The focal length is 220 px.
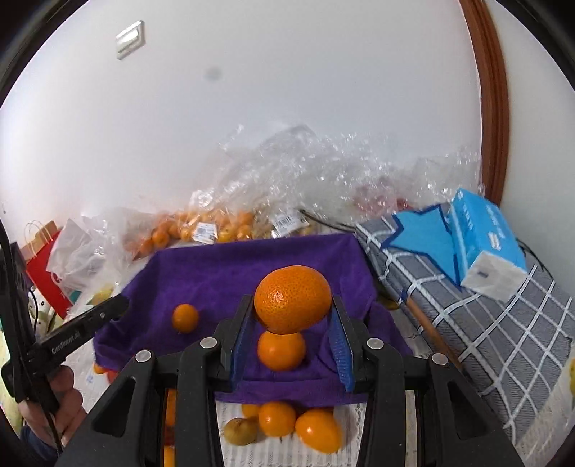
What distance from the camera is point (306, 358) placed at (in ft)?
0.603

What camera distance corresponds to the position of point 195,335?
8.80 inches

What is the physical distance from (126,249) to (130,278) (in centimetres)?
5.6

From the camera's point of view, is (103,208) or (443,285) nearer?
(443,285)

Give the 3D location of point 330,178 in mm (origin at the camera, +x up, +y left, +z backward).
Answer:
(101, -78, -393)

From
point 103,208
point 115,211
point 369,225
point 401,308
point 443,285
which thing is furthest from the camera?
point 103,208

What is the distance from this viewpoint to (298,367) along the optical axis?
0.572 feet

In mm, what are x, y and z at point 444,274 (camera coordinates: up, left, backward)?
(-45, -178, -201)

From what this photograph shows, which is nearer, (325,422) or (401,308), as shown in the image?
(325,422)

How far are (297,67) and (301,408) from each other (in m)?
0.492

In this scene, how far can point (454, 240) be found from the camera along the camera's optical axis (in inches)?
9.44

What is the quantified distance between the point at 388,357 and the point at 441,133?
490 millimetres

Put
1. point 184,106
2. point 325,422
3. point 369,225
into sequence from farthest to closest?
point 184,106 > point 369,225 > point 325,422

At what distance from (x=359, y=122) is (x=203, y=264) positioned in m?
0.378

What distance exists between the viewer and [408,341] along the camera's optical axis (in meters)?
0.181

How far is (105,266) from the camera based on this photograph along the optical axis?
0.397 metres

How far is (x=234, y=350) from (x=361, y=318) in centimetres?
15.1

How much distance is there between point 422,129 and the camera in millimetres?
360

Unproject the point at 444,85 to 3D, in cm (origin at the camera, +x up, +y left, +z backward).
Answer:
(31.9, -32.8, -29.9)

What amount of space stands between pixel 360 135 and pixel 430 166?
16.2 centimetres

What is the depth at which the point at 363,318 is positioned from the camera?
187mm

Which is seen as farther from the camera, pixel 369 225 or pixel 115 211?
pixel 115 211

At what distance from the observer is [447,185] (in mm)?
346
